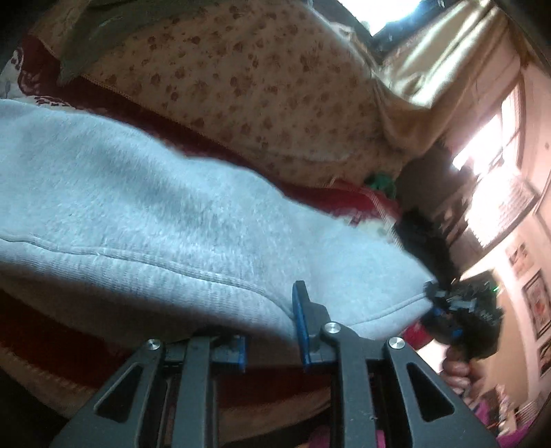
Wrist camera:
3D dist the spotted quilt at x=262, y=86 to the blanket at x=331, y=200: 0.37 meters.
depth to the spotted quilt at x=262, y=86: 0.45 meters.
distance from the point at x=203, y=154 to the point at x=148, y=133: 0.13 meters.
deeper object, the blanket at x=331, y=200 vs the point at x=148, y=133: The blanket at x=331, y=200.
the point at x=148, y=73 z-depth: 0.31 meters.
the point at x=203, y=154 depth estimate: 0.42 meters.
